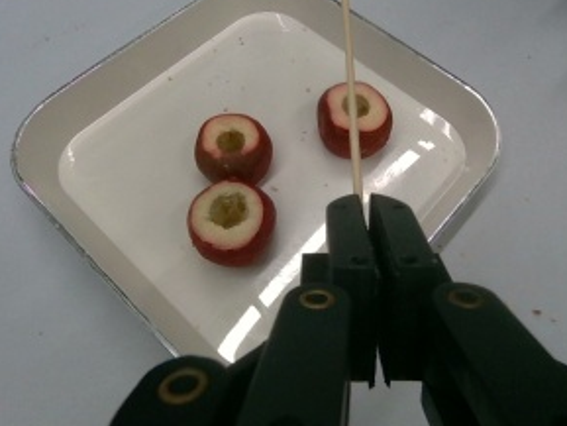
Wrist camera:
By my estimate, the point at column 475, row 311 is 0.063 m from the camera.
In camera coordinates, the point at column 509, row 246 has a depth of 0.161 m.
The vector from the point at column 295, row 79 to the point at column 509, row 246 has a length of 0.118 m.
Looking through the camera, the point at column 203, row 283 is about 0.159 m away.
Measured from the camera, the point at column 77, row 383 is 0.150 m away.
In this image, the depth of the point at column 365, row 375 is roughly 0.076 m.
The point at column 528, row 177 sits 0.173 m from the camera.
